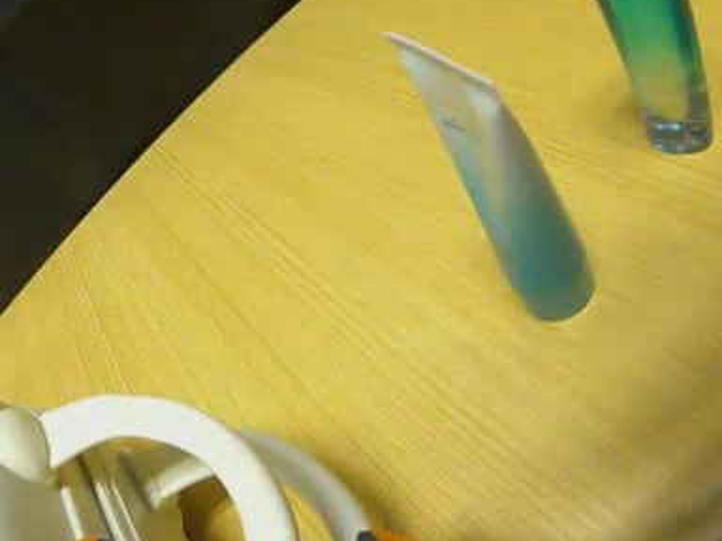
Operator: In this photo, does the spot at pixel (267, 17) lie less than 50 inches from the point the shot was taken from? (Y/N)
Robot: Y
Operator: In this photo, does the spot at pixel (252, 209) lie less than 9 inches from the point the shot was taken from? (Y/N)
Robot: N
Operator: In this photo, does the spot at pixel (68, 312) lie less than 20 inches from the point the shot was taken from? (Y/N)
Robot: Y
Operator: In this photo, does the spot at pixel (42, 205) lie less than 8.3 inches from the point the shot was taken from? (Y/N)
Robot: N
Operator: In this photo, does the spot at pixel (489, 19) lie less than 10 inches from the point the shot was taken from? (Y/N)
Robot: N
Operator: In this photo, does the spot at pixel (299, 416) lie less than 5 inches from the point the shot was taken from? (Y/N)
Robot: N
